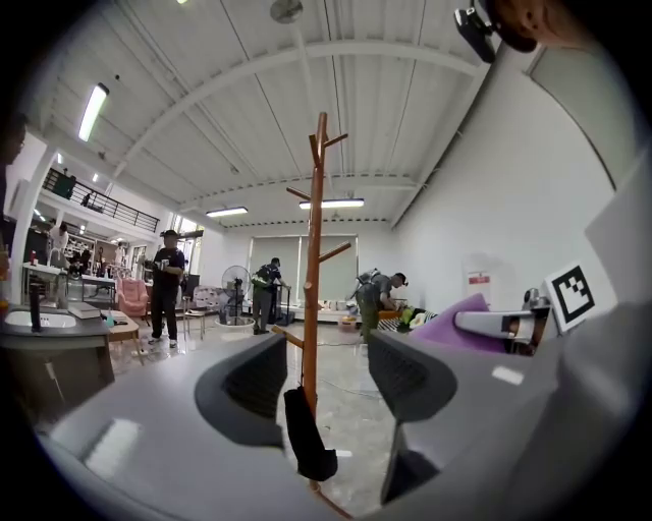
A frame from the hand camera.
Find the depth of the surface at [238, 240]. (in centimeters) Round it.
approx. 440 cm

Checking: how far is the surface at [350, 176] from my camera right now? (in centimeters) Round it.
approx. 236 cm

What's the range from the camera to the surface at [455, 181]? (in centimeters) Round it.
approx. 145 cm

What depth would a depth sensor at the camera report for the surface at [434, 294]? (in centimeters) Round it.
approx. 201 cm

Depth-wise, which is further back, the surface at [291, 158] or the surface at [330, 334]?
the surface at [330, 334]

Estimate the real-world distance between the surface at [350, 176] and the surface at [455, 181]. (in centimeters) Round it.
approx. 156 cm

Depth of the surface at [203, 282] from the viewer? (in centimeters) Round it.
approx. 432 cm

